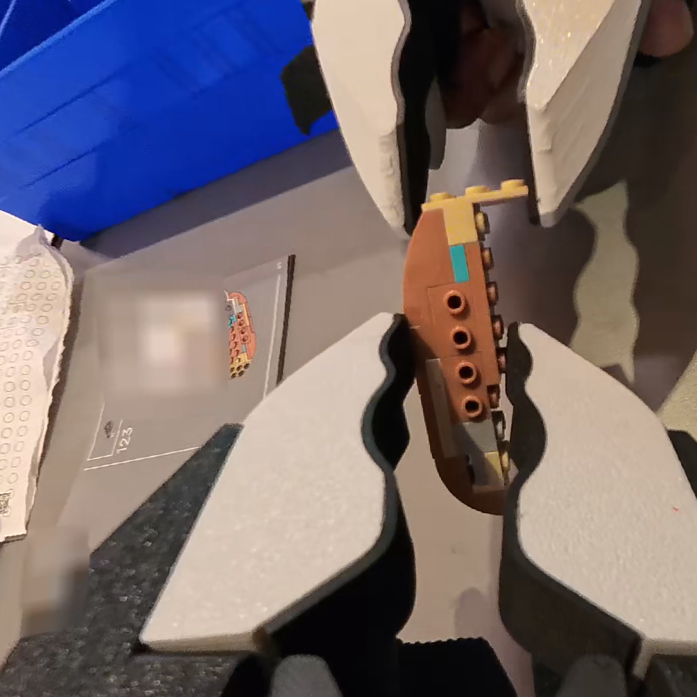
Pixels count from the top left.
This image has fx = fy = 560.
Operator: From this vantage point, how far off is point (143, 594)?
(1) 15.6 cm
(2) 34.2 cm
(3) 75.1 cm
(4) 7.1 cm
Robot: 4
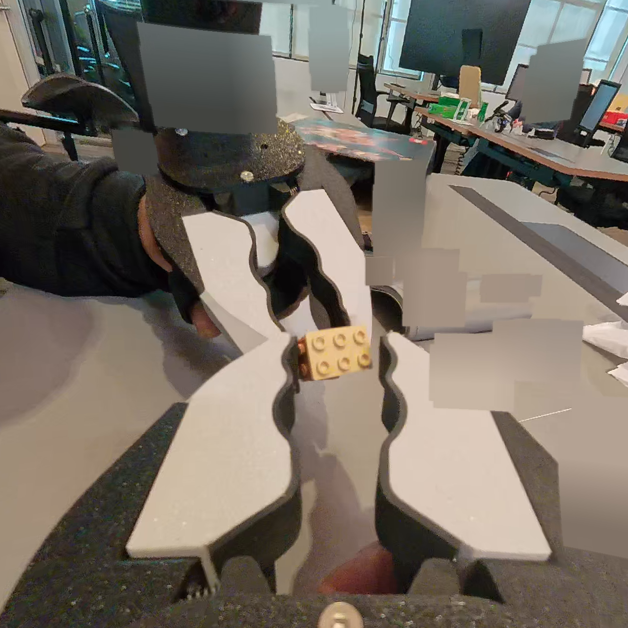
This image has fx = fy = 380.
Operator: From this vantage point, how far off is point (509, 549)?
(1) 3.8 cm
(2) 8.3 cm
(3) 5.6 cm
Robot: 3
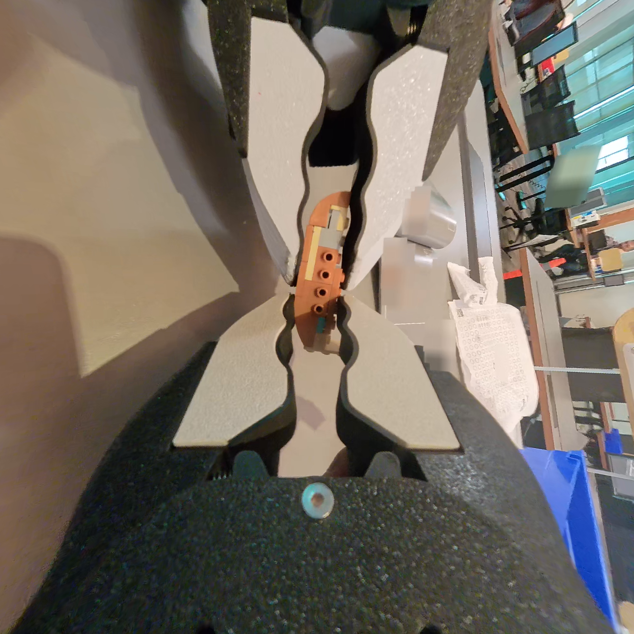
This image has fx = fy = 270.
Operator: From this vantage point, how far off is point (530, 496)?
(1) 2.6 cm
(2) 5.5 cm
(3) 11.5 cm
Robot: 2
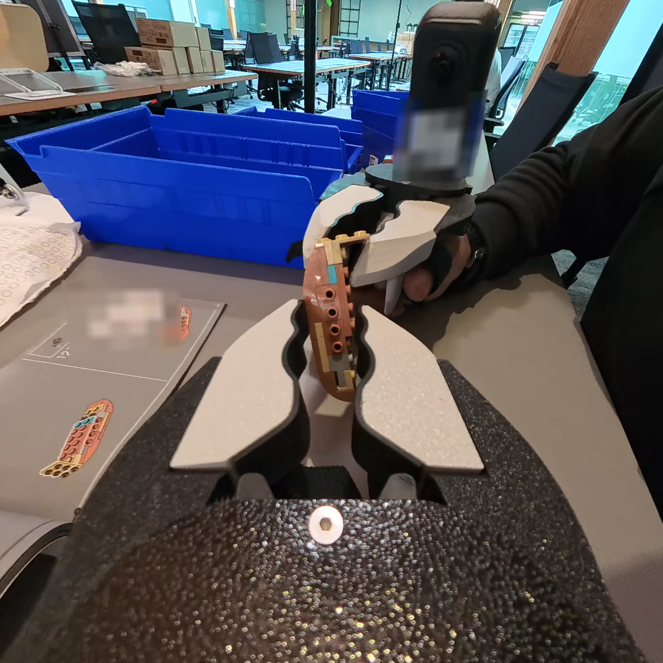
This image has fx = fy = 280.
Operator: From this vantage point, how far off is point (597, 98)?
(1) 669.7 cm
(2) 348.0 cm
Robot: 2
